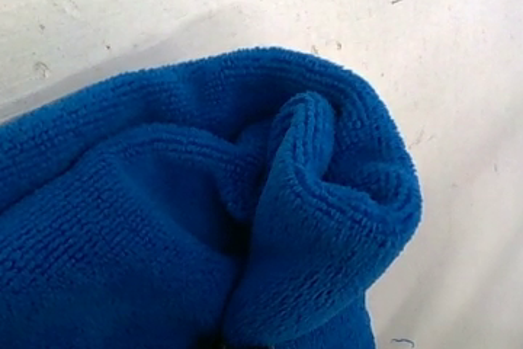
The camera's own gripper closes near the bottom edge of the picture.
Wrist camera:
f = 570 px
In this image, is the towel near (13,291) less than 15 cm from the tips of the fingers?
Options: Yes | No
Yes
